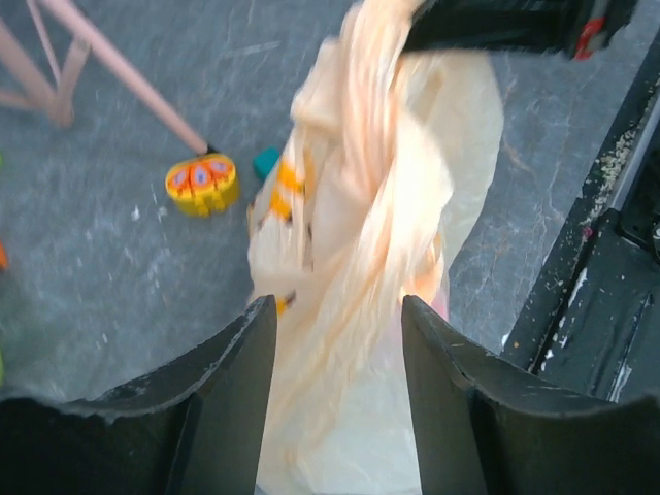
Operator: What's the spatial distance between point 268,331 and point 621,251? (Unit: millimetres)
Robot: ~418 millimetres.
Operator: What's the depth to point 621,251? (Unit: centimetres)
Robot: ~42.0 centimetres.
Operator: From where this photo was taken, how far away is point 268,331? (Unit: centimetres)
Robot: ~13.0 centimetres.
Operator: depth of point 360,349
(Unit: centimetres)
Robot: ~18.6 centimetres.
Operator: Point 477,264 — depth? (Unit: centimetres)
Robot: ~41.3 centimetres.
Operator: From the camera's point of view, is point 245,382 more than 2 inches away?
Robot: Yes.
